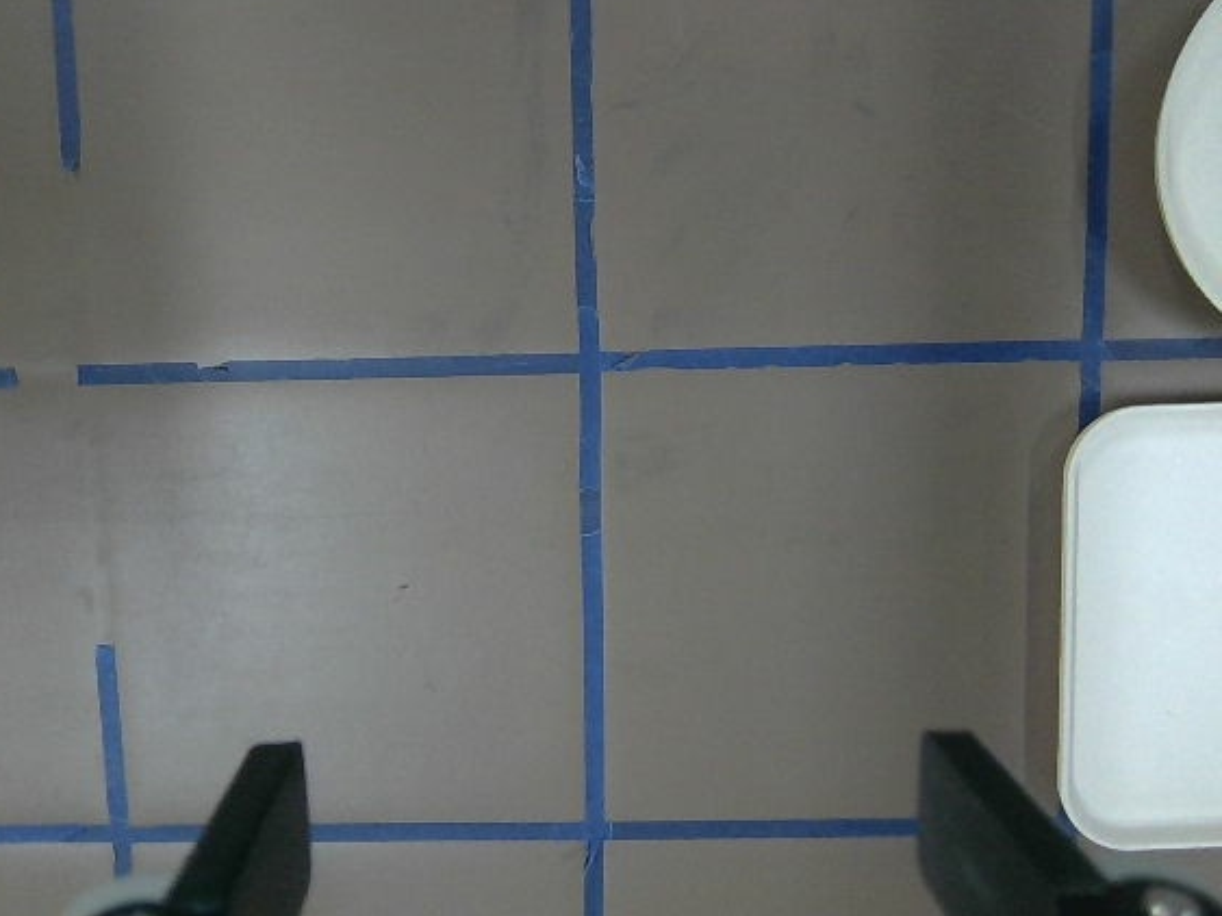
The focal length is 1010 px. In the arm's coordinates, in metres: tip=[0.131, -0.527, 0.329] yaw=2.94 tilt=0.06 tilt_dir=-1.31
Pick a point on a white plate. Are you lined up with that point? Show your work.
White plate: at (1142, 489)
Where the gripper would land: (578, 479)
Offset right in the picture ≈ 0.269 m
Offset up in the picture ≈ -0.009 m
Picture right, in the arm's axes = (cos(yaw), sin(yaw)) = (cos(2.94), sin(2.94)) = (-0.980, 0.200)
Picture up, in the arm's axes = (-sin(yaw), cos(yaw)) = (-0.200, -0.980)
Move = offset right × picture right + offset up × picture up = 0.269 × (-0.980, 0.200) + (-0.009) × (-0.200, -0.980) = (-0.262, 0.063) m
Target = tip + move = (0.131, -0.527) + (-0.262, 0.063) = (-0.131, -0.464) m
Length of the move = √((-0.262)² + 0.063²) = 0.269 m
Lined up (within 0.02 m)? 0.269 ≥ 0.02, so no
